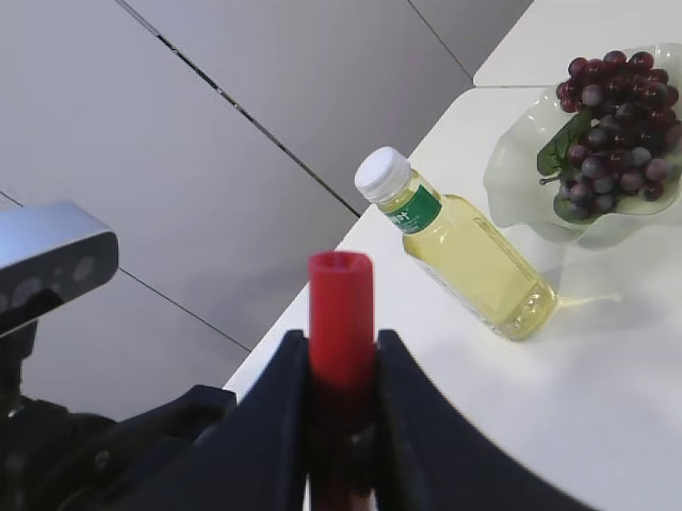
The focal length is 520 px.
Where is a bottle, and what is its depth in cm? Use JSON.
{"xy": [451, 238], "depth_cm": 40.1}
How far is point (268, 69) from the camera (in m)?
1.048
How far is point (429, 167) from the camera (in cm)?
74.8
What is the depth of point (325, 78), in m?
1.100
